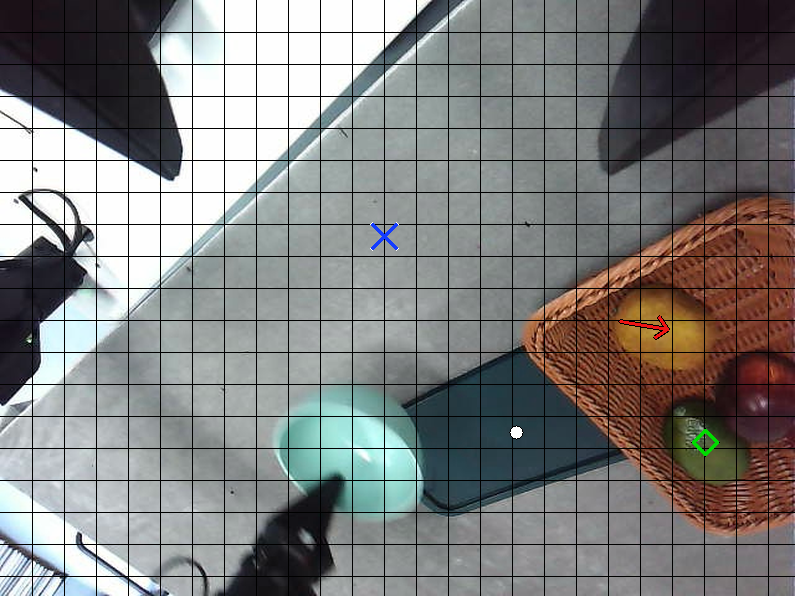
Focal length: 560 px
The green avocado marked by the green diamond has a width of 5 centimetres.
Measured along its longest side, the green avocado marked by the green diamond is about 7 centimetres.
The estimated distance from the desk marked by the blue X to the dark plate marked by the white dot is 25 centimetres.
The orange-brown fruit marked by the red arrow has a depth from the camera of 40 centimetres.
